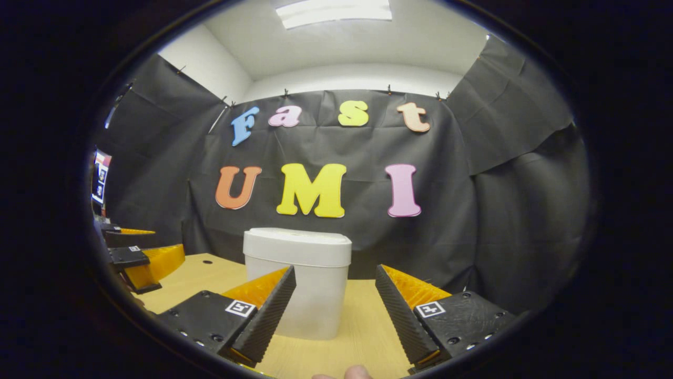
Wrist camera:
which of point (x=287, y=78) and point (x=376, y=144) does the camera see from farther away
Format: JSON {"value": "point (x=287, y=78)"}
What distance is there between point (x=287, y=78) and point (x=400, y=130)? Give it in centimetres. A rough figure will do. Format: JSON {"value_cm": 160}
How far from the camera would you say point (x=395, y=253) is? Give it in centimetres. A rough figure will do. Format: JSON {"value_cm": 73}
Distance between point (x=473, y=190) and point (x=381, y=87) please
Give it in centimetres. A rough figure will do. Format: JSON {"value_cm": 104}
So how far is point (x=381, y=122) from point (x=376, y=144)? Give it in centimetres. A rough figure will do. Format: JSON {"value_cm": 18}
